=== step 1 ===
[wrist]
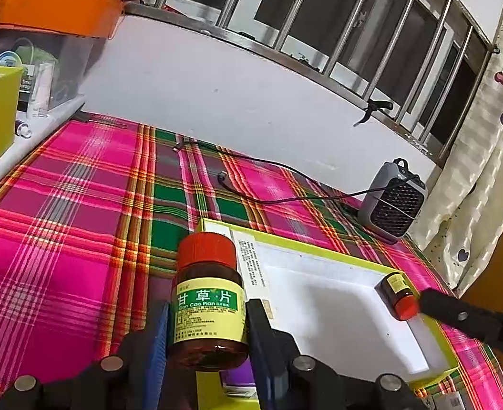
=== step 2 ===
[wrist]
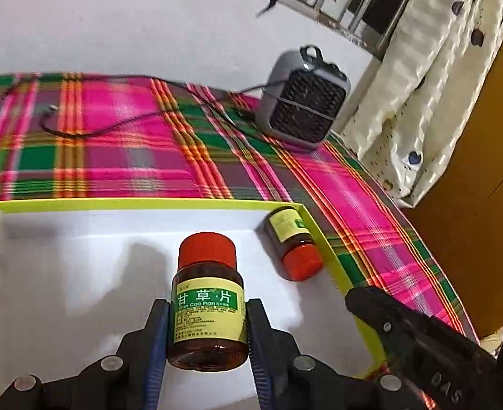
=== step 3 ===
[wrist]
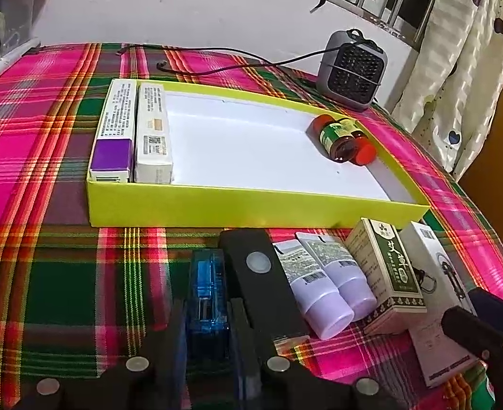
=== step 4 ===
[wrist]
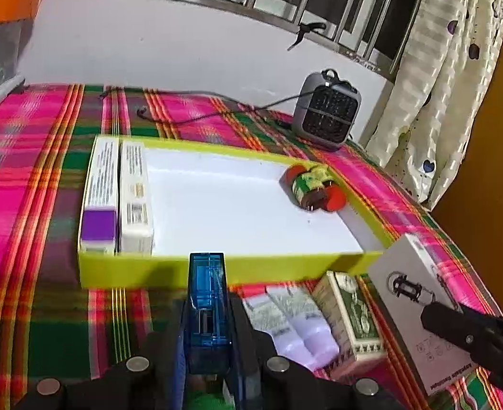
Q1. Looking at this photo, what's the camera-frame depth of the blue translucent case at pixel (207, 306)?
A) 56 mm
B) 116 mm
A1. B

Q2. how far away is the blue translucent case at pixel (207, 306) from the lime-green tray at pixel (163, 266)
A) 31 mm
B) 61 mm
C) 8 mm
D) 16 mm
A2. B

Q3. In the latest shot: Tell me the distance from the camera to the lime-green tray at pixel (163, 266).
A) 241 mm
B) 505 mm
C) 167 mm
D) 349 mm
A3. C

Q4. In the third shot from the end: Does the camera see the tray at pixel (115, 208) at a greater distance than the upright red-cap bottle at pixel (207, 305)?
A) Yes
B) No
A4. A

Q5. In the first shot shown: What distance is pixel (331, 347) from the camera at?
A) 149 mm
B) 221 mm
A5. B

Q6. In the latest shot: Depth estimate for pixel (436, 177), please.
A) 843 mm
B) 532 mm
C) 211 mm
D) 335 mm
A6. A

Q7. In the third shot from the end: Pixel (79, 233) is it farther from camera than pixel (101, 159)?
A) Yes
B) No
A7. B

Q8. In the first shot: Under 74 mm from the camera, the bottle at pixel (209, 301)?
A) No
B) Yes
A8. A

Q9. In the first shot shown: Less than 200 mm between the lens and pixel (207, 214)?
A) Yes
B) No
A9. B

